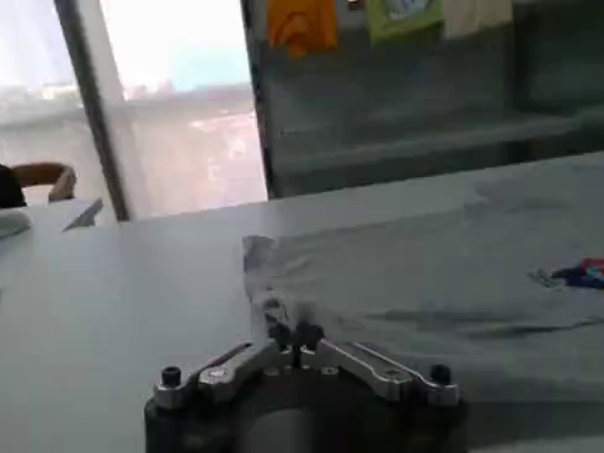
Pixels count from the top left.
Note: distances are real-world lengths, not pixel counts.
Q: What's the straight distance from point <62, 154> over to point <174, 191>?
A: 52.5 centimetres
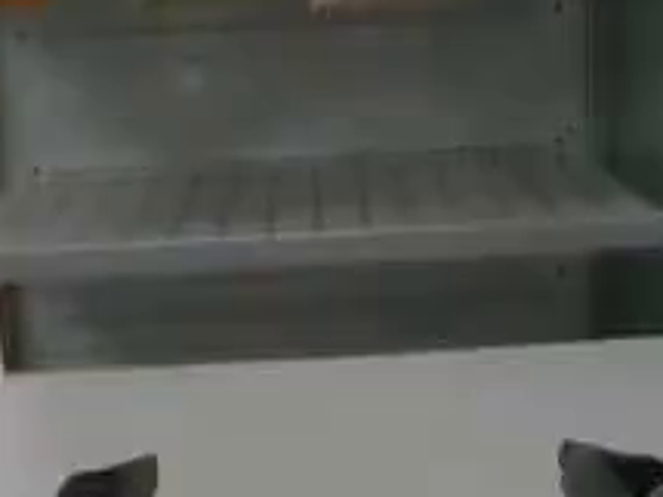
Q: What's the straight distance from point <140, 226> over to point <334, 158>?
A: 39.1 centimetres
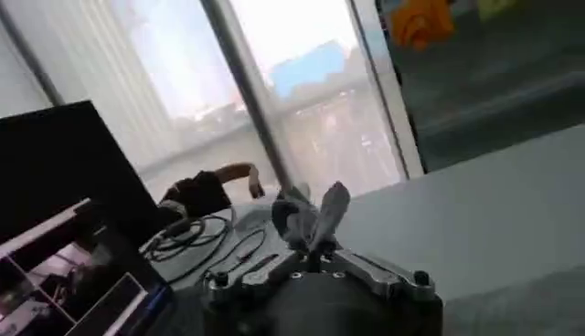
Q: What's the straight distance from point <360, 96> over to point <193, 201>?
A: 109.8 centimetres
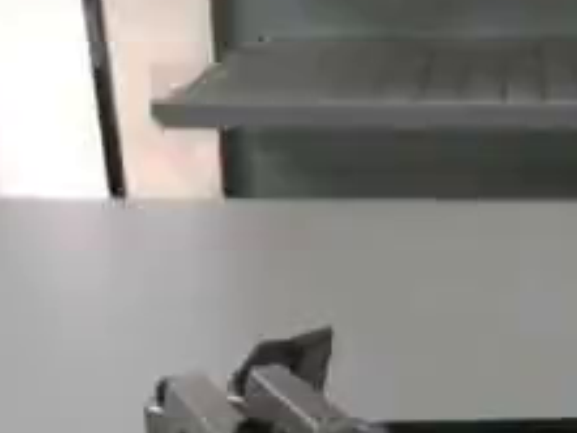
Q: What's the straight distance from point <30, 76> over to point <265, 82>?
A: 84.6 centimetres
